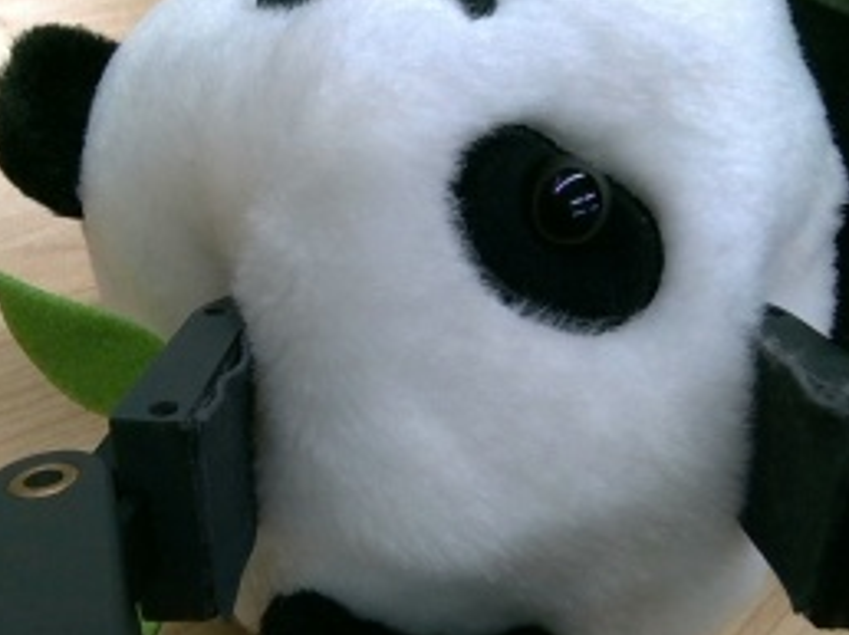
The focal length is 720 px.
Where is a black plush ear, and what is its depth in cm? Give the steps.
Pixel: (60, 54)
Opposite edges: (28, 195), (63, 27)
Apparent size = √((63 - 28)² + (195 - 27)²) = 172 px
Real size ≈ 2.5 cm
Depth = focal length × real size / apparent size = 720 × 2.5 / 172 = 10.5 cm
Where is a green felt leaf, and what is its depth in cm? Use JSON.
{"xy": [90, 347], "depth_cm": 11.0}
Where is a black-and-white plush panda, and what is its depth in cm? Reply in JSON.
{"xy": [505, 152], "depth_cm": 6.9}
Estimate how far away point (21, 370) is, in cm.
15.2
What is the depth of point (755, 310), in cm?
7.4
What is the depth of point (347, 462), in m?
0.073
